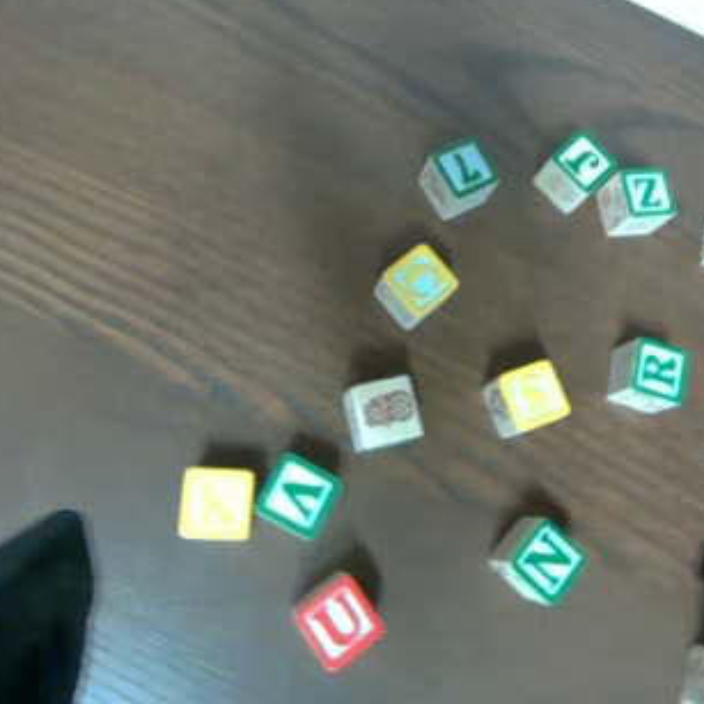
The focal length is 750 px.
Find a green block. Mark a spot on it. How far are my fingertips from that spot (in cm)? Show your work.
Where the fingertips would meet: pixel (385, 555), depth ≈ 9.5 cm
Green block: pixel (303, 487), depth ≈ 34.2 cm
Forward = object depth - fingertip depth = 34.2 - 9.5 = 24.7 cm
Right of the fingertips ≈ -4.0 cm
Down from the fingertips ≈ 5.6 cm
Straight-line distance = sqrt(forward^2 + right^2 + down^2) = sqrt(24.7^2 + (-4.0)^2 + 5.6^2) = 25.6 cm
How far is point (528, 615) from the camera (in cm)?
37.3
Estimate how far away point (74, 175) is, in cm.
39.7
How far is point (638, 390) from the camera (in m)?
0.39
